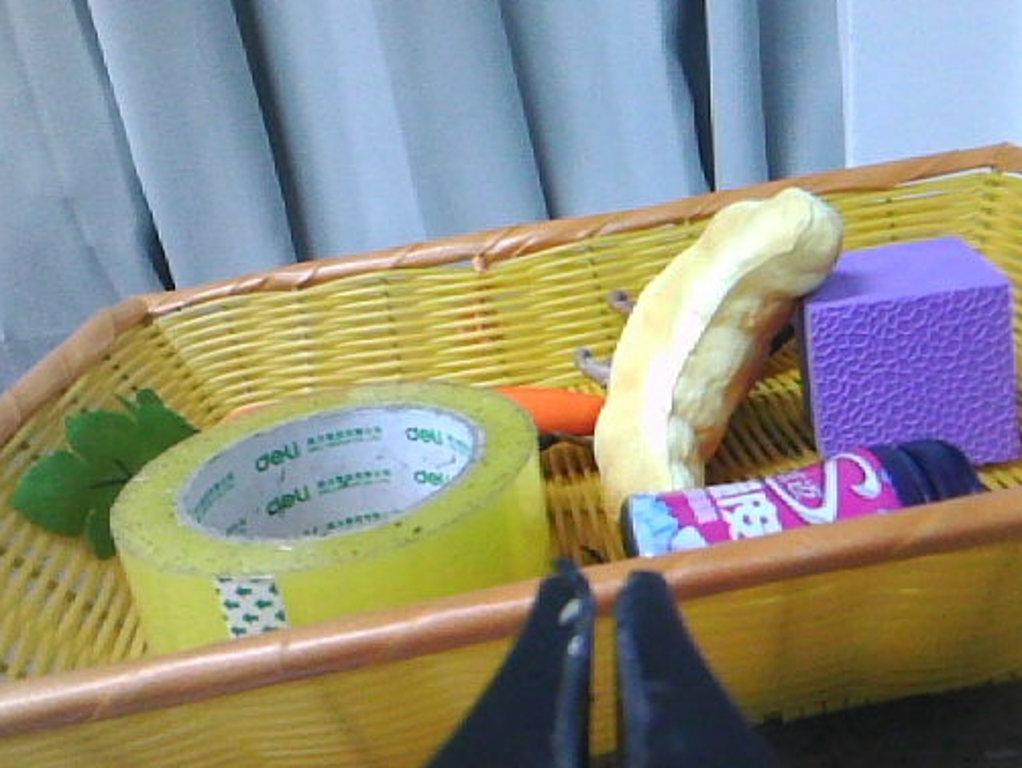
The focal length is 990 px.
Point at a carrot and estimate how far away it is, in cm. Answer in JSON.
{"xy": [550, 406], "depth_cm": 35.2}
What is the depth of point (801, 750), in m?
0.225
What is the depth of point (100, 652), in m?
0.274
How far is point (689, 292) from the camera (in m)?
0.325
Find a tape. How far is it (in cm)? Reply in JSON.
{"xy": [332, 502], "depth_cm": 31.0}
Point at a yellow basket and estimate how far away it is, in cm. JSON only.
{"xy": [786, 610], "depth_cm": 18.6}
